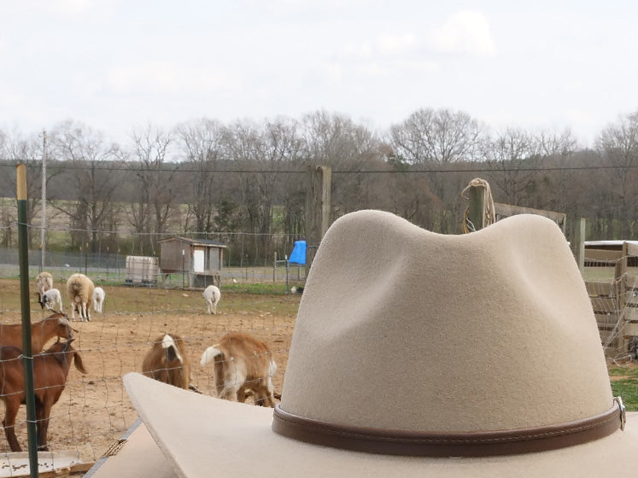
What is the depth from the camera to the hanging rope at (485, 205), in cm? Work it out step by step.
Opposite edges: (476, 178), (477, 230)
Physical size across the line of sight ~ 15.6 cm
Size in pixels = sqrt((477 - 476)**2 + (230 - 178)**2) = 52 px
Focal length ~ 880 px
Distance from the camera = focal length * physical size / size in pixels = 880 * 15.6 / 52 = 264.0 cm
